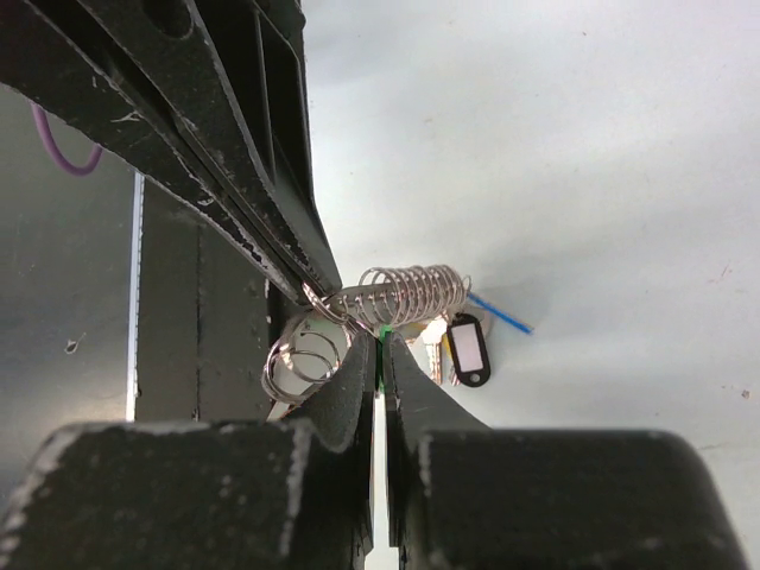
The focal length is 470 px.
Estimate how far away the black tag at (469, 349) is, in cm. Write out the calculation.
True span ≈ 2.1 cm
Edges: (452, 353), (484, 346)
Apparent span = √((484 - 452)² + (353 - 346)²) = 33 px
Distance = focal length · true span / apparent span = 470 · 2.1 / 33 = 29.9 cm
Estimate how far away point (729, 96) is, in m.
0.293
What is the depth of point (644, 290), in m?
0.282
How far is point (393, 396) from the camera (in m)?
0.093
